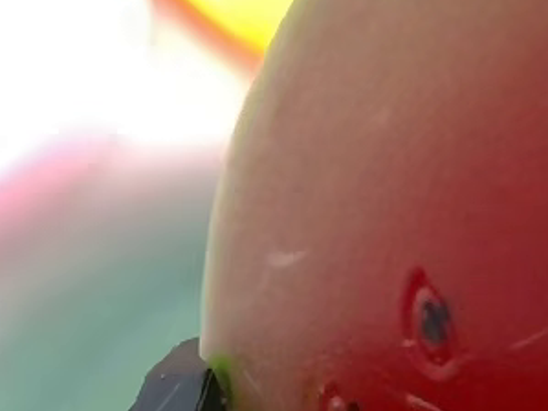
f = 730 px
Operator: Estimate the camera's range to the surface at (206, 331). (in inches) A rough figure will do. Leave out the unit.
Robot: 4
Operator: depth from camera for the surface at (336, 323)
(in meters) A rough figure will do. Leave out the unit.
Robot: 0.07
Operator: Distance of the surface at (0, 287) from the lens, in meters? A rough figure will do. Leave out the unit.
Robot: 0.16
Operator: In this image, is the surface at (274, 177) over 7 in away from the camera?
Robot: No
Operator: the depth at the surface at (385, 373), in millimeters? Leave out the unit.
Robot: 66
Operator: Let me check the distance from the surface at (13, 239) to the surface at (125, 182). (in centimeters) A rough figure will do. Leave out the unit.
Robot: 3
